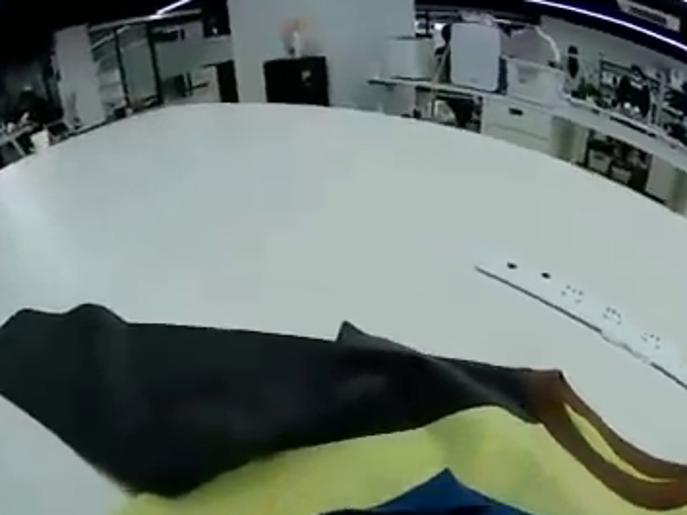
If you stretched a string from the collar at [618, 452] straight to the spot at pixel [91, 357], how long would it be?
0.340 m

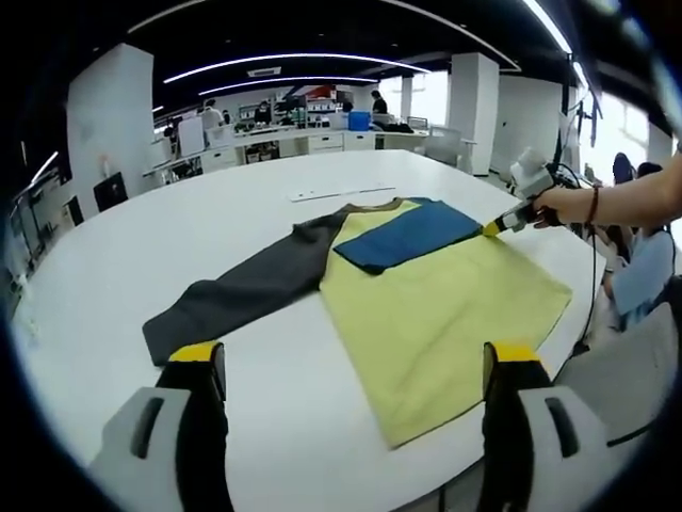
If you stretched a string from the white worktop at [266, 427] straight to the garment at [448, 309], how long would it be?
0.239 m

